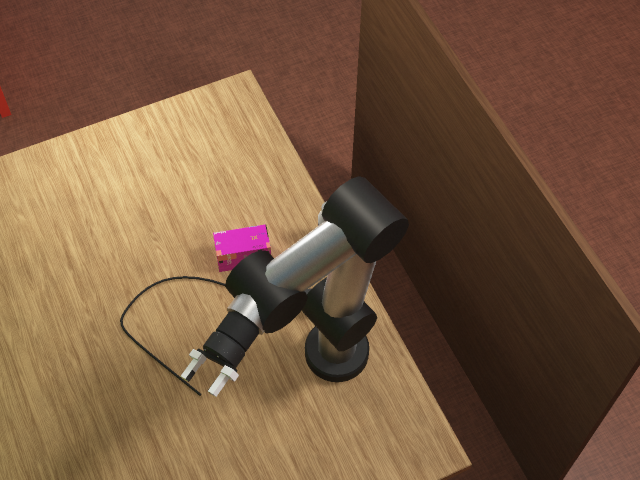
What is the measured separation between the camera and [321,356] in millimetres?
2174

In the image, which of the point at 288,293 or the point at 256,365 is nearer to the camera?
the point at 288,293

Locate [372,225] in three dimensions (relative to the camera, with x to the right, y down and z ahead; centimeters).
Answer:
(9.0, -2.5, 174.9)

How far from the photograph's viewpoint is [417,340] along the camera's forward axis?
3.01m

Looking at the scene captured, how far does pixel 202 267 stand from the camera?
2.33 m

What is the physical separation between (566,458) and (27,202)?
143.9 centimetres

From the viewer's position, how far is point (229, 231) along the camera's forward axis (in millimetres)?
2289

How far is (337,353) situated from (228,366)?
1.189ft

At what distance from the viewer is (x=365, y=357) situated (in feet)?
7.13

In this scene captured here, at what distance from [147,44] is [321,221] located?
1606 millimetres

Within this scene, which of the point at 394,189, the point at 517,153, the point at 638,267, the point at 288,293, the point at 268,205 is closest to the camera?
the point at 288,293

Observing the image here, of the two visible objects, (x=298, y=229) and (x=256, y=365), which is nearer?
(x=256, y=365)

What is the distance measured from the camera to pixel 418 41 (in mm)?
2376

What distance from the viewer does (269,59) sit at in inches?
140.66

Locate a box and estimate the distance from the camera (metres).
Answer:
(239, 245), 2.270 metres

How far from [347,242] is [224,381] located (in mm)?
332

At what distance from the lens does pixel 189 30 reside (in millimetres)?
3640

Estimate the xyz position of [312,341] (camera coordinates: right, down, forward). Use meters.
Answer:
(-0.016, 0.219, 2.192)
